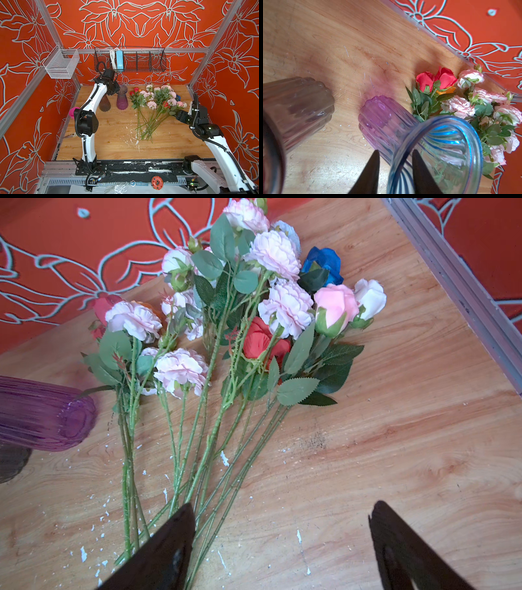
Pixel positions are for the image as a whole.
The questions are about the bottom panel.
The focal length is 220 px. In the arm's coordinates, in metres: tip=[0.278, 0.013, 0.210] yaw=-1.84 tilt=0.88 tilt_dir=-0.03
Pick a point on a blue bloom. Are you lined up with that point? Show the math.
Blue bloom: at (324, 262)
Where the gripper would land, going straight down: (325, 490)
Error right in the image: about 0.026 m
Error up in the image: about 0.283 m
Image right, in the arm's axes = (cos(yaw), sin(yaw)) = (cos(-1.84), sin(-1.84)) = (-0.266, -0.964)
Image up, in the arm's axes = (-sin(yaw), cos(yaw)) = (0.964, -0.266)
Move = error right * image right + error up * image up = 0.026 * (-0.266, -0.964) + 0.283 * (0.964, -0.266) = (0.266, -0.100) m
Target = tip + move = (0.278, 0.013) + (0.266, -0.100) = (0.544, -0.087) m
Distance to move = sqrt(0.266^2 + (-0.100)^2) = 0.284 m
Lined up (within 0.02 m)? 0.284 >= 0.02, so no
